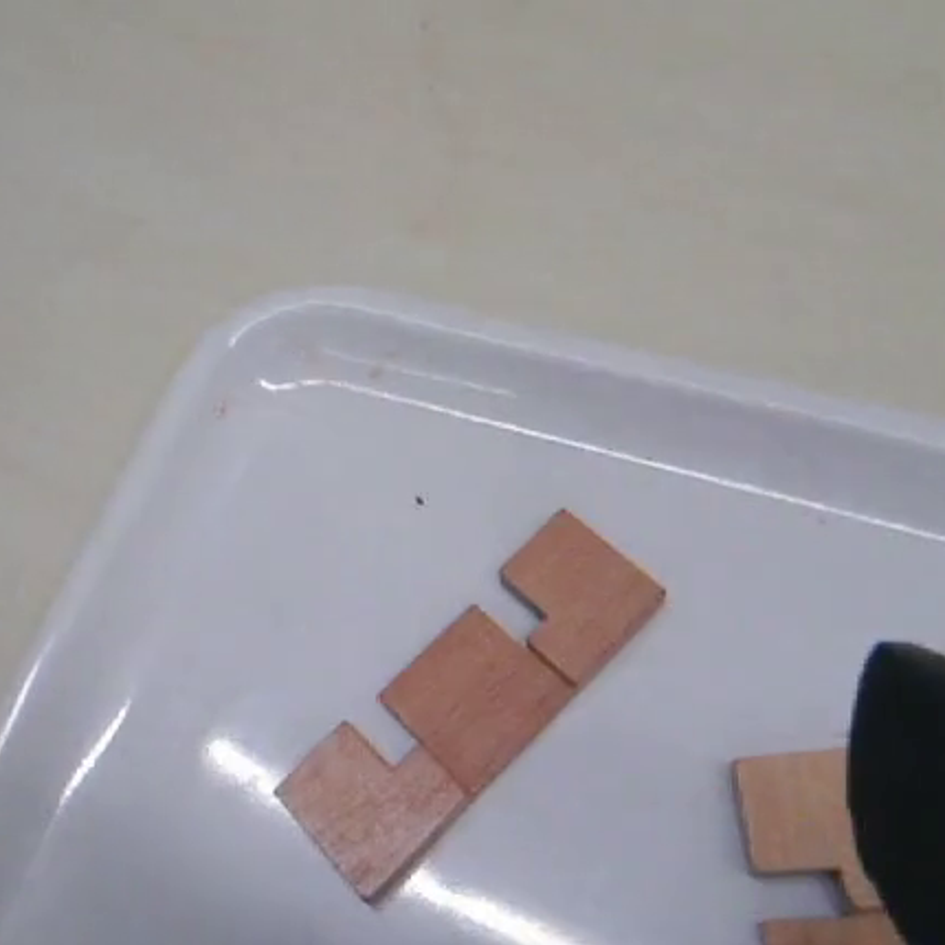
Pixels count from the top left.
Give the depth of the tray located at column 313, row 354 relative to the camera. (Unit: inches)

9.5 in

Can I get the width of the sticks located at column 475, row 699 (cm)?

2.7 cm

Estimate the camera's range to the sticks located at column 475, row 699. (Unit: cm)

20.1 cm

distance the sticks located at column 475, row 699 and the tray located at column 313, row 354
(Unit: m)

0.086 m

